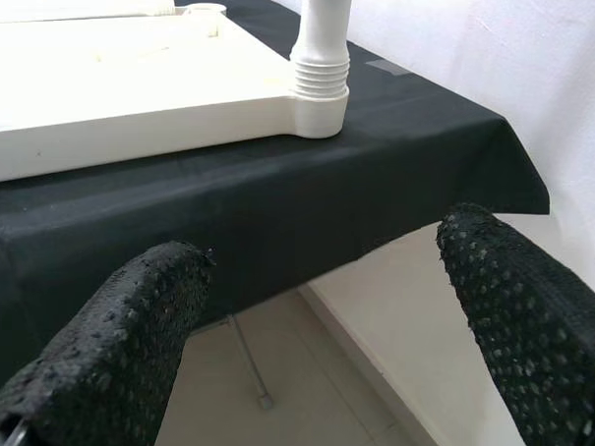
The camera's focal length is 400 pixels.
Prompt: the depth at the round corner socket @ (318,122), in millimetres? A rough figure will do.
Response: about 317 mm

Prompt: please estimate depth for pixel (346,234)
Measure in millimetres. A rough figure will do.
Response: about 327 mm

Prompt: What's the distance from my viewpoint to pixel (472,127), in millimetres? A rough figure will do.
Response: about 369 mm

